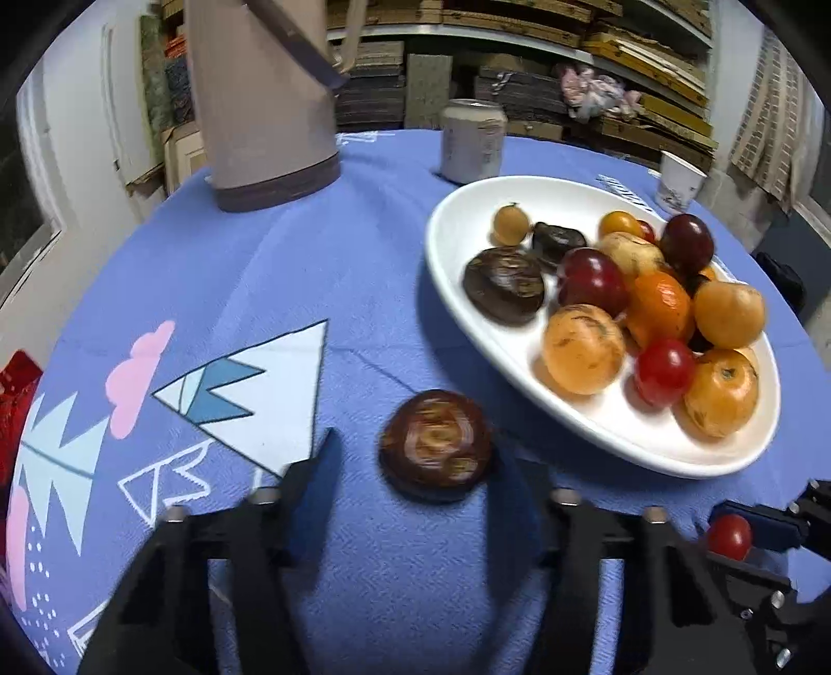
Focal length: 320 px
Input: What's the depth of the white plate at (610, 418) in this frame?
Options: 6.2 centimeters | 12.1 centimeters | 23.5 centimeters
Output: 12.1 centimeters
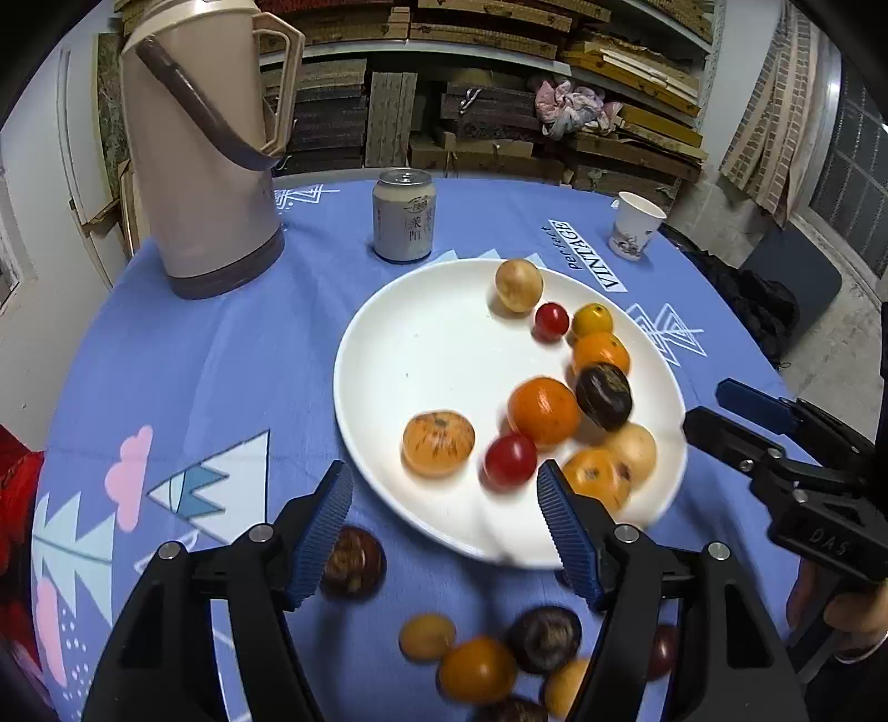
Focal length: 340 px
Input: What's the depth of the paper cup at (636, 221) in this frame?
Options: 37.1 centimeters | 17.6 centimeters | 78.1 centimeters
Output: 37.1 centimeters
